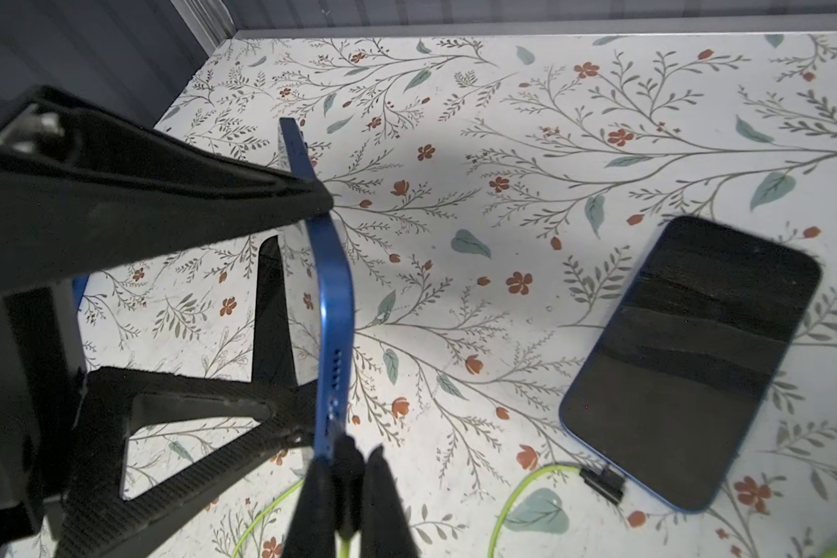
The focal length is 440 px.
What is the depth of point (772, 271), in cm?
24.0
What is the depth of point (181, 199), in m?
0.088
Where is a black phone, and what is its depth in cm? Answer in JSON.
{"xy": [664, 395], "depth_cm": 23.1}
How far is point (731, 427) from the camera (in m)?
0.214
